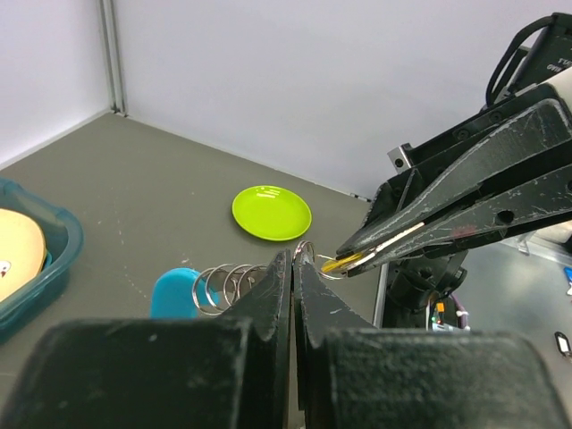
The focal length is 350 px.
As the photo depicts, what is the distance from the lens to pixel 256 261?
0.584 metres

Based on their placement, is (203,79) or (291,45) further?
(203,79)

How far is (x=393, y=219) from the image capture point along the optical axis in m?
0.172

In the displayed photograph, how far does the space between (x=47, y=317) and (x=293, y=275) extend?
470mm

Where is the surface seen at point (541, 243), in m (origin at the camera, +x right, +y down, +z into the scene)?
(0.566, 0.064, 0.780)

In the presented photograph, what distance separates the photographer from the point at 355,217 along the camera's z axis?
72.5cm

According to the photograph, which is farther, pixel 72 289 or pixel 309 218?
pixel 309 218

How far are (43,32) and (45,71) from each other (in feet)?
0.228

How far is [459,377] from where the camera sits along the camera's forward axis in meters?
0.030

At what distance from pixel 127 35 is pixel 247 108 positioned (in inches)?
12.37

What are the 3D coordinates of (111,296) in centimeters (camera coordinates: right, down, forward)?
(-25.1, 11.4, 48.5)

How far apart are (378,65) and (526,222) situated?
559 mm

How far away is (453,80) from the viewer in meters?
0.646

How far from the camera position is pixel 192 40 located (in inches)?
29.15

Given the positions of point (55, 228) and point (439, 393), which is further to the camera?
point (55, 228)

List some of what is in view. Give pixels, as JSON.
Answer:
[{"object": "thin keyring", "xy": [307, 245]}]

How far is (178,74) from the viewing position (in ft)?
2.617

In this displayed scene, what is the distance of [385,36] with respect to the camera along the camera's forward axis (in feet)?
2.071
